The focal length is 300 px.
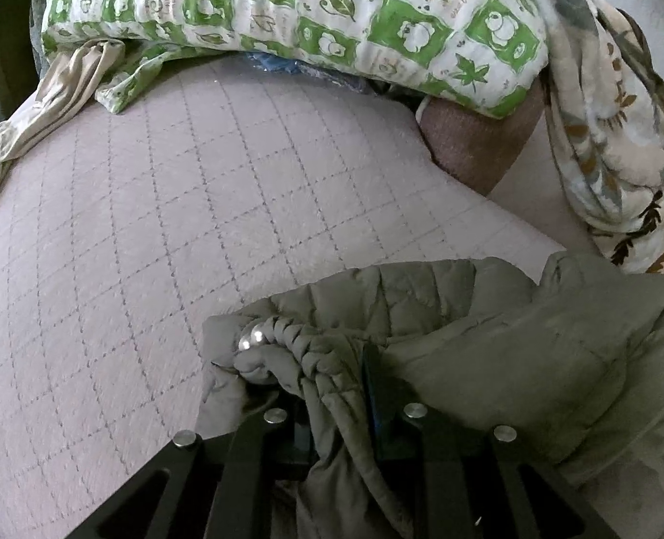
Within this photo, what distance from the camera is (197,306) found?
14.9 cm

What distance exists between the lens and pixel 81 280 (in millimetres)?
133

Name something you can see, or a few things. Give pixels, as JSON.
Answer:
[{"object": "beige silky garment", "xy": [48, 100]}]

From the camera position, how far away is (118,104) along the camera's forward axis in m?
0.179

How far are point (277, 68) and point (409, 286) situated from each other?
0.799 feet

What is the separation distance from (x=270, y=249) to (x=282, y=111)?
133mm

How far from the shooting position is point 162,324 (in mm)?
140

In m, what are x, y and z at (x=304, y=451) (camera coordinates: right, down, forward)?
(-0.008, 0.051, 0.071)

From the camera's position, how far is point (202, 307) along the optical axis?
15.0 centimetres

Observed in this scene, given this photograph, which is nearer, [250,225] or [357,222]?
[250,225]

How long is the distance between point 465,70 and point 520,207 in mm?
222

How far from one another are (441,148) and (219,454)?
1.100 feet

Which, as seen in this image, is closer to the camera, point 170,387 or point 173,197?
point 170,387

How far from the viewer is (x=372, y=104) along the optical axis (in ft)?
0.878

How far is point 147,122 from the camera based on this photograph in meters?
0.187

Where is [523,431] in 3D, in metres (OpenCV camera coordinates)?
(0.088, 0.073, 0.098)

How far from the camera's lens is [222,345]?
125mm
